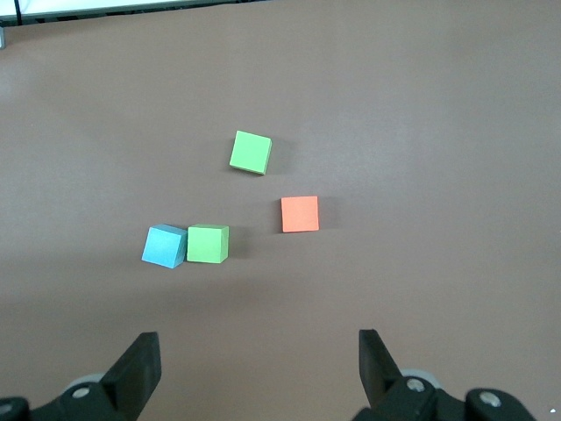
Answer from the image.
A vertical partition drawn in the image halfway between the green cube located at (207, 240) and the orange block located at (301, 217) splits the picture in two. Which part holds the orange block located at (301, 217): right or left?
right
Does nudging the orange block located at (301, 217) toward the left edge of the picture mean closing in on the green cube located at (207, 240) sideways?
yes
